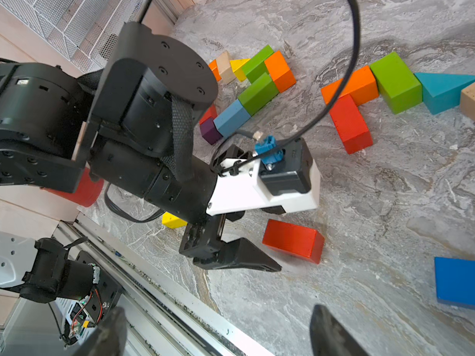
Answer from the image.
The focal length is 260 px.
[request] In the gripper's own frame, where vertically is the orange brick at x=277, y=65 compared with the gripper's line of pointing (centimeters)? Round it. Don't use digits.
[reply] Up by five centimetres.
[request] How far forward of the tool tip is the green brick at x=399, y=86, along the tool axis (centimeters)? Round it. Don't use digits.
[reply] Twenty-four centimetres.
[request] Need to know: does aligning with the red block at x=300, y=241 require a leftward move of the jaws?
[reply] No.
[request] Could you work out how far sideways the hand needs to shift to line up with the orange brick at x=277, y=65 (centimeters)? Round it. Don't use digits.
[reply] Right by nine centimetres.
